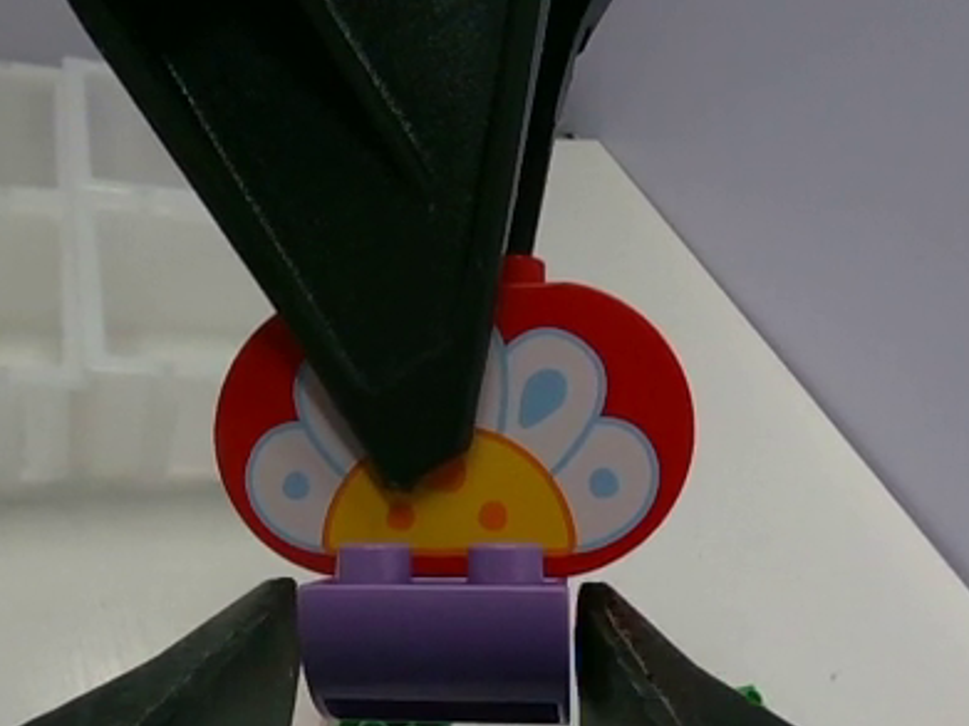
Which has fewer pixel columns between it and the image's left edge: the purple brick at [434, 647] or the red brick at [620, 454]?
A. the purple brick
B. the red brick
A. the purple brick

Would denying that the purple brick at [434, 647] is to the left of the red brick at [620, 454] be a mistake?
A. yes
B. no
A. yes

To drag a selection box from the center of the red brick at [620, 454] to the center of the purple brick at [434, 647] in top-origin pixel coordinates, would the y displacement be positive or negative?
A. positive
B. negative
A. positive

